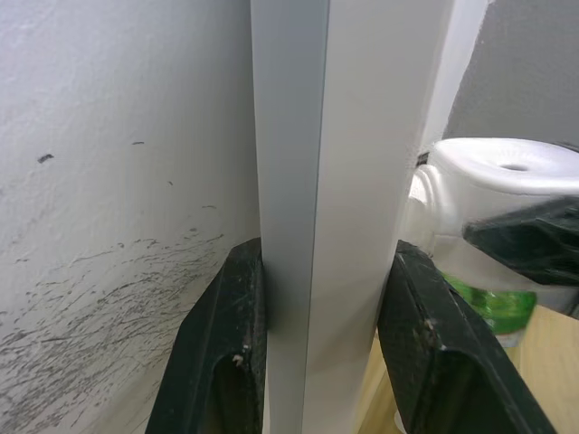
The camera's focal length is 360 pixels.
From the camera, how far is point [365, 213]?
A. 0.032 metres B. 0.068 metres C. 0.015 metres
Answer: B. 0.068 metres
Tell me how far into the scene point [347, 138] sits, measured from the camera.
A. 0.061 metres B. 0.117 metres
Answer: A. 0.061 metres
How far do you reckon point [347, 138] is from point [309, 80]?
Answer: 0.012 metres
What's the spatial distance between point [261, 85] and point [189, 327]?
A. 0.029 metres B. 0.071 metres C. 0.019 metres D. 0.046 metres
Answer: D. 0.046 metres
What distance is point [315, 180] from the camera at?
A. 0.106 metres B. 0.293 metres C. 0.063 metres D. 0.176 metres
Answer: C. 0.063 metres
